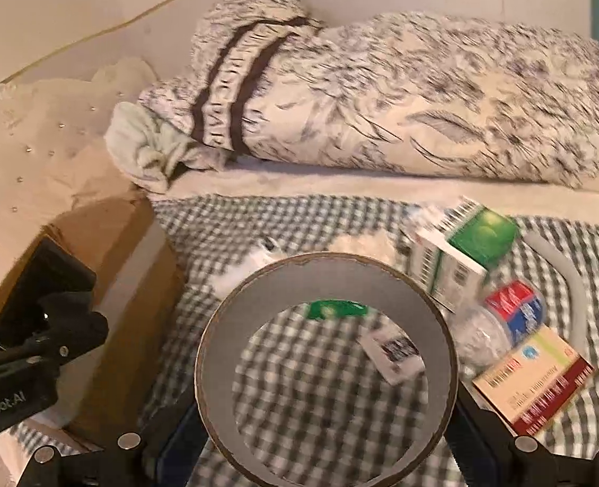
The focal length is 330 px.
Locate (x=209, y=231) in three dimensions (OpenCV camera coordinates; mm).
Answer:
(-151, -23, 538)

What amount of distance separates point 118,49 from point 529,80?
1.791 m

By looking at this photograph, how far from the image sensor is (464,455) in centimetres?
7.1

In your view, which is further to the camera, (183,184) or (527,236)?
(183,184)

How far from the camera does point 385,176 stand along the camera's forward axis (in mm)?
558

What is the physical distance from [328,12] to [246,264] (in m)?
1.001

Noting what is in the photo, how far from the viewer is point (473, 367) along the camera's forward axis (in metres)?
0.261

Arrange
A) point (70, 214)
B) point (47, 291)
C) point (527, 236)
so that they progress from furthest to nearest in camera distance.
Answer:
point (70, 214)
point (527, 236)
point (47, 291)

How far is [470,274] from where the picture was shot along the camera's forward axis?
0.264m

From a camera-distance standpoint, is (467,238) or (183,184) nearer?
(467,238)

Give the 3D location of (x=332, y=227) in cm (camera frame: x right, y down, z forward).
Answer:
(4.6, -2.3, 46.9)

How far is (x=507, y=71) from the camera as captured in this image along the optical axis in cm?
51.1

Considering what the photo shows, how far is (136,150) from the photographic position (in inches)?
27.31

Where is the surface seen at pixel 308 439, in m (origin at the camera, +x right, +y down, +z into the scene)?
(0.005, 0.169, 0.247)

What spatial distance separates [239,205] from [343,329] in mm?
330

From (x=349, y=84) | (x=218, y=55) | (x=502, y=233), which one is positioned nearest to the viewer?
(x=502, y=233)

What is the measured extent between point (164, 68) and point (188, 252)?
1.498 m

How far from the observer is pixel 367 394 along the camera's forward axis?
0.875 ft

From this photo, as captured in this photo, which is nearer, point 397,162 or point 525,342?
point 525,342

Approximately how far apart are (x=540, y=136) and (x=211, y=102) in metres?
0.579

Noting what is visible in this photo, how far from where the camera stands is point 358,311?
0.340 meters

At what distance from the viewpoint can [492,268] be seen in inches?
10.62

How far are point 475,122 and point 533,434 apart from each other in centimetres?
44.3
